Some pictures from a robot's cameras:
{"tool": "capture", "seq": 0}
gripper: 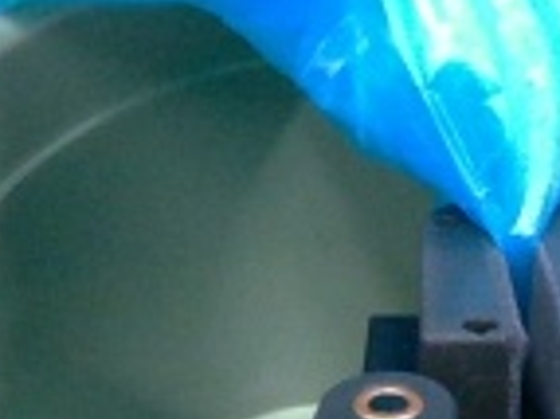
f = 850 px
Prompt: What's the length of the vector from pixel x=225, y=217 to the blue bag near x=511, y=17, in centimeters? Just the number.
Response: 15.4

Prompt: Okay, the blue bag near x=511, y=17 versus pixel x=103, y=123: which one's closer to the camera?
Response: blue bag near x=511, y=17

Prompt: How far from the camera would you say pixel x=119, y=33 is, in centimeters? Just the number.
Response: 19.1

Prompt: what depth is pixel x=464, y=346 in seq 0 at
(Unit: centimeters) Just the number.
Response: 7.6

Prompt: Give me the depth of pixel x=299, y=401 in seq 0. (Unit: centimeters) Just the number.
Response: 32.9

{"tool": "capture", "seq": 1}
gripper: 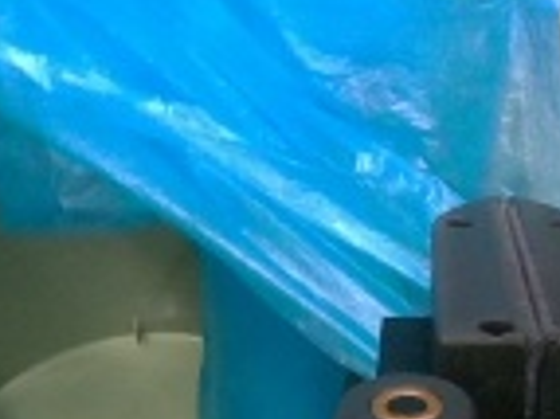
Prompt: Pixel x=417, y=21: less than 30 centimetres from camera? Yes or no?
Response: yes

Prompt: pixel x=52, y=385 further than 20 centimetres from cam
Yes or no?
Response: yes

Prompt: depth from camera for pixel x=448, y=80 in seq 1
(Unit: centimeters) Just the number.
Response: 15.0

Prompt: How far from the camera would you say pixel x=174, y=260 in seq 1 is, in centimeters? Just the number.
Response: 35.3

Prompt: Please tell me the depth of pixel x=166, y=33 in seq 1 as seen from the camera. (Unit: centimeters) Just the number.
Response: 15.8

